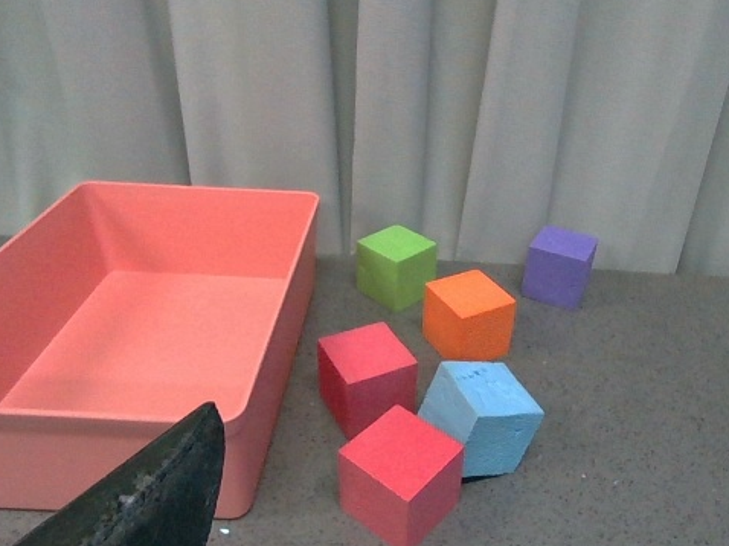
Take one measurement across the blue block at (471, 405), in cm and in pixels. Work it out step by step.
Physical span ≈ 9.3 cm
Edges: (439, 365), (519, 463)
Span in the image = √((519 - 439)² + (463 - 365)²) = 127 px
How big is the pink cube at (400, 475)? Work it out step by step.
Physical span ≈ 8.2 cm
Edges: (353, 440), (449, 511)
Span in the image = √((449 - 353)² + (511 - 440)²) = 119 px
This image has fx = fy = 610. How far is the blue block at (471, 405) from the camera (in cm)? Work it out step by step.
Depth = focal length · physical span / span in the image = 610 · 9.3 / 127 = 44.7 cm
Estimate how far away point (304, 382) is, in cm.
53.0
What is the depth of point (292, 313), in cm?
50.8
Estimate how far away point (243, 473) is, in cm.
38.3
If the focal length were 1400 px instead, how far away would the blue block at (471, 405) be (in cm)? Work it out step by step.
Depth = focal length · physical span / span in the image = 1400 · 9.3 / 127 = 102.5 cm
